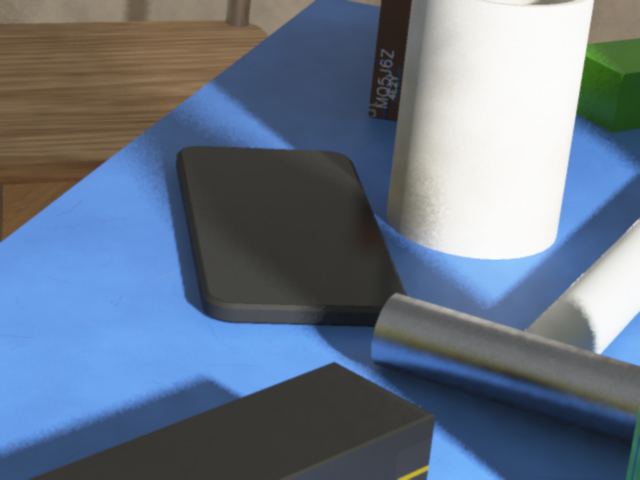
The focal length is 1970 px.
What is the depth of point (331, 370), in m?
0.606
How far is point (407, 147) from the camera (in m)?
0.796
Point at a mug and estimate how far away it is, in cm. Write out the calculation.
Location: (486, 124)
Opposite edges: (399, 112), (572, 133)
Size in the image = √((572 - 399)² + (133 - 112)²) = 174 px
True size ≈ 7.0 cm
Distance from the camera = focal length × true size / size in the image = 1970 × 7.0 / 174 = 79.3 cm
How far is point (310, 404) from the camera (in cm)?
58.5
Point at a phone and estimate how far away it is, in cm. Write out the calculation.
Location: (284, 237)
Opposite edges: (188, 233), (383, 238)
Size in the image = √((383 - 188)² + (238 - 233)²) = 195 px
True size ≈ 7.8 cm
Distance from the camera = focal length × true size / size in the image = 1970 × 7.8 / 195 = 78.8 cm
